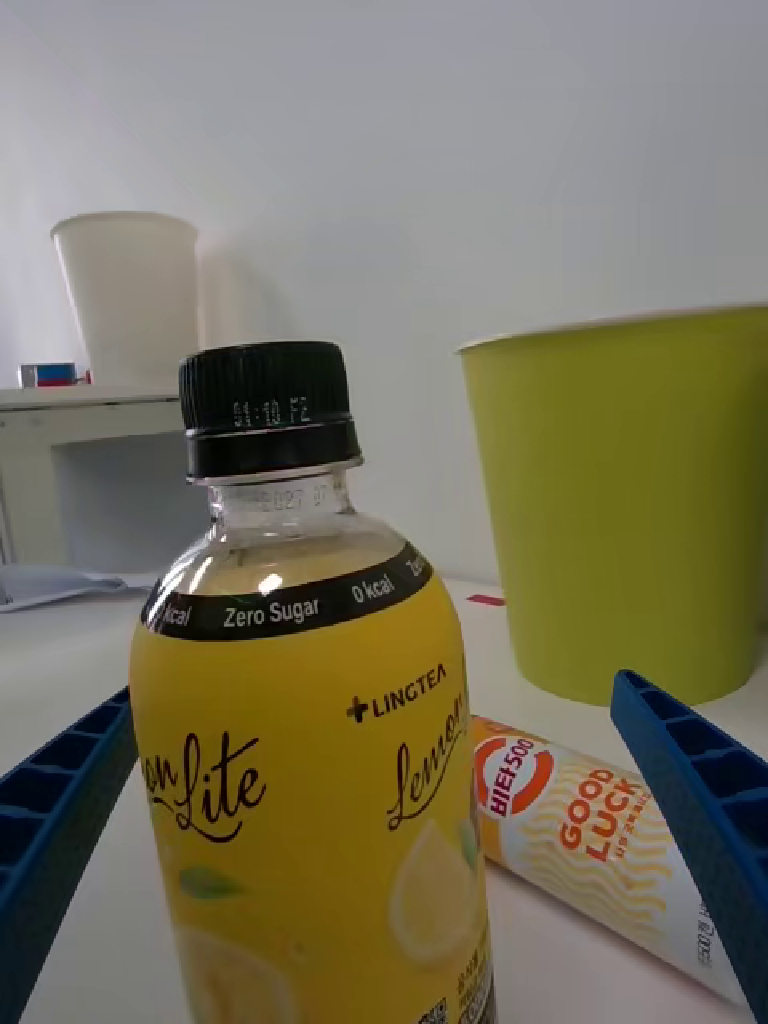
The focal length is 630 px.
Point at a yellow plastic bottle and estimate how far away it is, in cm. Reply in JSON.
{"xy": [312, 752], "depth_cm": 9.4}
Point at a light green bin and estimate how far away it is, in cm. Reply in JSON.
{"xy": [626, 504], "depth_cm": 34.9}
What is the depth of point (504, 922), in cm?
23.5
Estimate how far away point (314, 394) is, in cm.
10.9
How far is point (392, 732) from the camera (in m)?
0.098
